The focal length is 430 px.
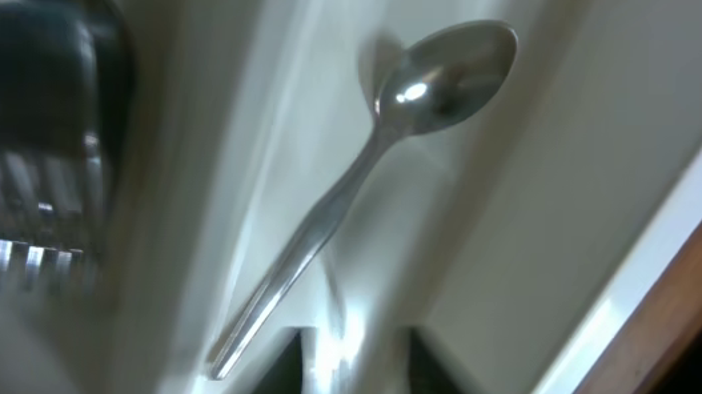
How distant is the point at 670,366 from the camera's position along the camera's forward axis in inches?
9.51

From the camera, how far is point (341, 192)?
13.0cm

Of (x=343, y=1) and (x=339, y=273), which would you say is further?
(x=339, y=273)

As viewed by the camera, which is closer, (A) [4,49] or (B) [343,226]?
(A) [4,49]

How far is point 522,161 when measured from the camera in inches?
5.43

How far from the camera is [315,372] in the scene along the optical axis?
0.531 ft

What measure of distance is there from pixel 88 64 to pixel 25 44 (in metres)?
0.01

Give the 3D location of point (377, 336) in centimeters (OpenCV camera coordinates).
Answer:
(1.0, 5.2, 16.3)

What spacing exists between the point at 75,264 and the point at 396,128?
0.310 feet

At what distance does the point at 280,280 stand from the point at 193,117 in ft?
0.19

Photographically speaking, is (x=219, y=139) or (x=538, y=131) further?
(x=538, y=131)

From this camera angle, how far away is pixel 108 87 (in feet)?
0.31

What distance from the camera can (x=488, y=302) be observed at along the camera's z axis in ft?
0.48

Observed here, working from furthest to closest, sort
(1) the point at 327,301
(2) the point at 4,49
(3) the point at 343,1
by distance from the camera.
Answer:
1. (1) the point at 327,301
2. (3) the point at 343,1
3. (2) the point at 4,49

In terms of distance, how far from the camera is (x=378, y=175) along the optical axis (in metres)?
0.13

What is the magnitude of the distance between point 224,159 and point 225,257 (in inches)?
1.21

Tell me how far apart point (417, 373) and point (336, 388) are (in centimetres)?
10.1

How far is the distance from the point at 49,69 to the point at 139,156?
0.03m

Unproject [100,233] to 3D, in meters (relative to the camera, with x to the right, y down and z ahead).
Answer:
(-0.065, 0.010, 0.113)

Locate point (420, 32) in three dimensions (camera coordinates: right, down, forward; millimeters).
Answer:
(19, -44, 115)

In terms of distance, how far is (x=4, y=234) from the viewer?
0.11m

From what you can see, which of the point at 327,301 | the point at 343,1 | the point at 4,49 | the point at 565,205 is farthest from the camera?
the point at 327,301

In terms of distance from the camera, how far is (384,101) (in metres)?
0.12
